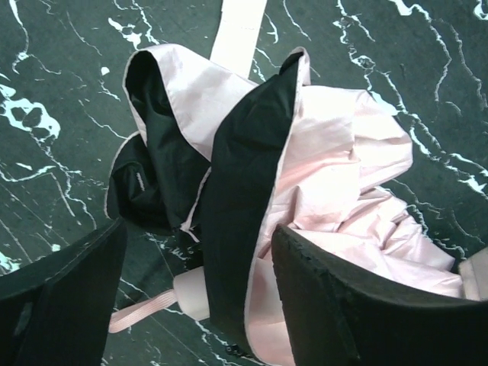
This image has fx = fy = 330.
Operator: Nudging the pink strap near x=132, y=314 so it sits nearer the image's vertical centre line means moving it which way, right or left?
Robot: Right
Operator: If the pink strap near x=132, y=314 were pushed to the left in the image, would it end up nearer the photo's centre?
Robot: No
